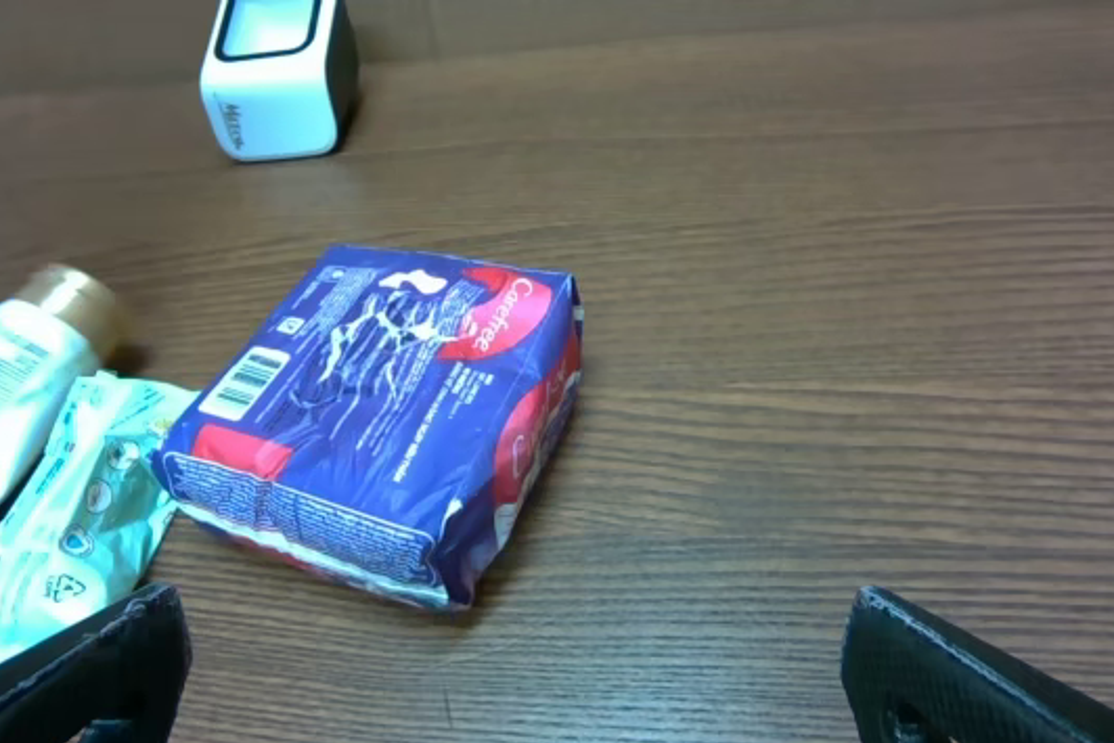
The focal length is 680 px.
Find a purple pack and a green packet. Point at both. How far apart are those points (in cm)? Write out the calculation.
Purple pack: at (357, 451), depth ≈ 21.6 cm
Green packet: at (59, 561), depth ≈ 23.3 cm
Offset in the image plane ≈ 11.4 cm
Depth offset = 23.3 - 21.6 = 1.7 cm
Distance = √(offset in the image plane² + depth offset²) = √(11.4² + 1.7²) = 11.5 cm
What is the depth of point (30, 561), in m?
0.23
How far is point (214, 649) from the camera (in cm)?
23.7
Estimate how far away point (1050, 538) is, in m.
0.22
